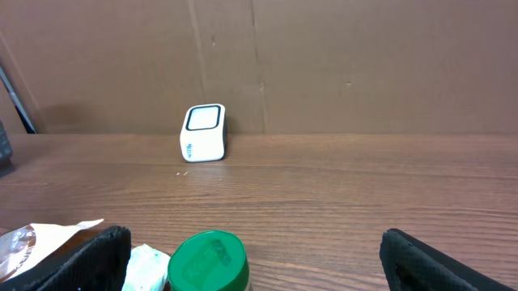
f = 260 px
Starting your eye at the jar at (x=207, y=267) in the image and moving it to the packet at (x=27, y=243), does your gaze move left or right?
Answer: Left
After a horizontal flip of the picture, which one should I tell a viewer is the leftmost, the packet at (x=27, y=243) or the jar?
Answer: The jar
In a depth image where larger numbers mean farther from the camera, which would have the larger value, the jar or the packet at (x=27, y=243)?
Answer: The packet
